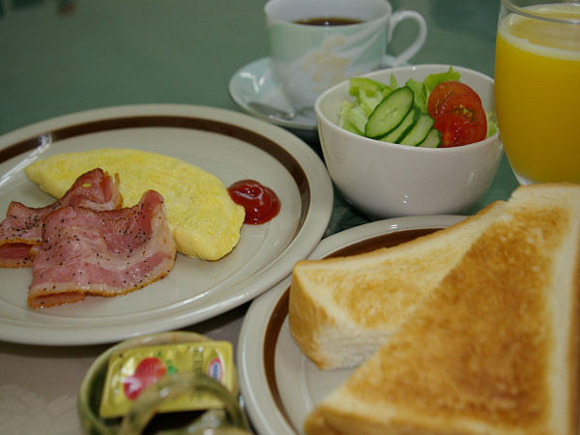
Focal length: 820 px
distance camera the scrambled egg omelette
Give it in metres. 0.538 m
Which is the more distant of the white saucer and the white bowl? the white saucer
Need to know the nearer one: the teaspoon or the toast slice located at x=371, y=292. the toast slice
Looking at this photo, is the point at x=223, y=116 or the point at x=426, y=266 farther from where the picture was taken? the point at x=223, y=116
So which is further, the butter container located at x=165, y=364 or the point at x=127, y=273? the point at x=127, y=273
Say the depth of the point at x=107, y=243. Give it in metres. 0.487 m
